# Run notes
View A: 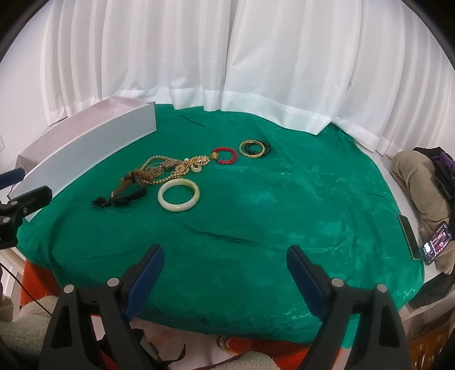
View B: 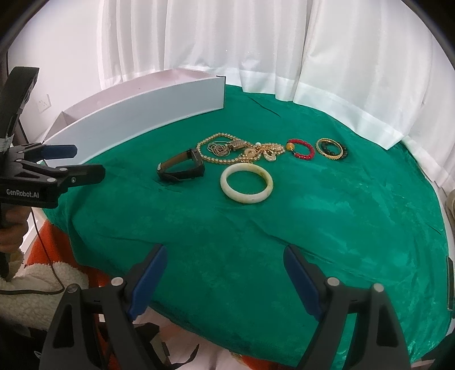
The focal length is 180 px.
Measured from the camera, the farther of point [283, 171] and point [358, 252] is point [283, 171].
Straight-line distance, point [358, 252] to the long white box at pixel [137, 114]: 47.9 cm.
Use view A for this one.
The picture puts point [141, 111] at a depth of 41.3 cm.
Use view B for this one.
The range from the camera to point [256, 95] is 55.9 cm.
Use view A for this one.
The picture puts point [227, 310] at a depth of 19.0 cm.
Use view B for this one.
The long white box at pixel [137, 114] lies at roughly 31.7 cm from the camera.
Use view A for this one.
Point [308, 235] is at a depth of 27.7 cm.
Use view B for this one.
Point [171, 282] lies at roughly 16.1 cm from the camera.
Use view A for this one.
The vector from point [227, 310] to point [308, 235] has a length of 18.6 cm.
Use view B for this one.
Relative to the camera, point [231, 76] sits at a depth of 61.7 cm.
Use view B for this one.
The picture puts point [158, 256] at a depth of 9.5 cm.
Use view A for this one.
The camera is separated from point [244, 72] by 53.3 cm.
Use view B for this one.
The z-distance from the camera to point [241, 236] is 19.8 cm.
